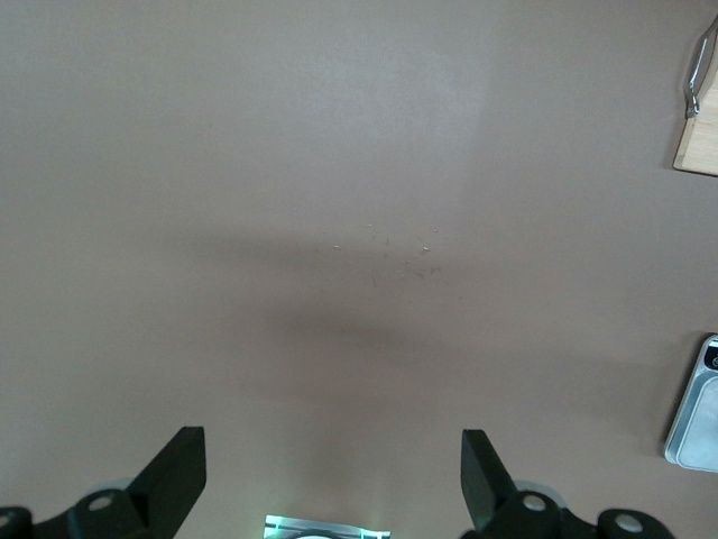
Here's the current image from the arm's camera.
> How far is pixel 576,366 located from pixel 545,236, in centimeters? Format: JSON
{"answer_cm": 20}
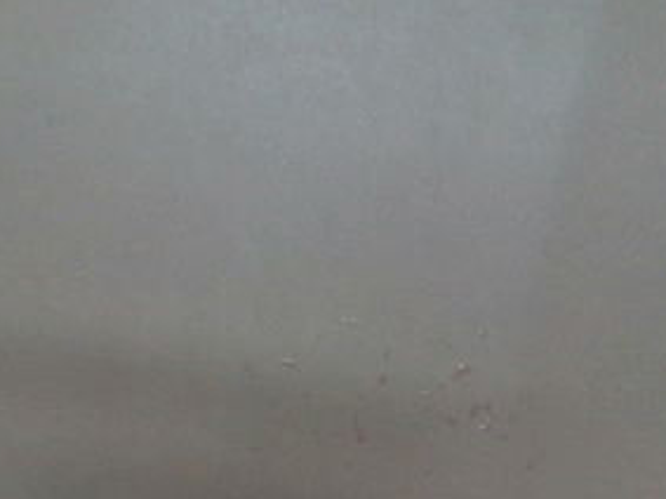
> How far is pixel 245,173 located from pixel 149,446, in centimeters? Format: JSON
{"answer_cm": 19}
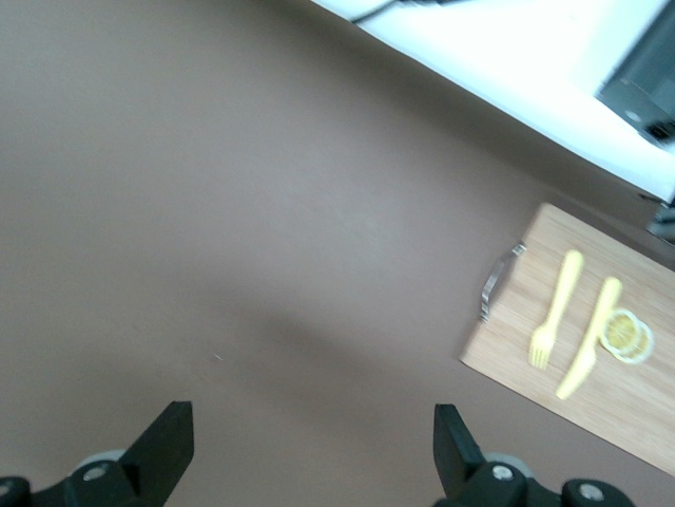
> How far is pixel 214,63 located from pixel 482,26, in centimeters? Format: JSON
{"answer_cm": 36}
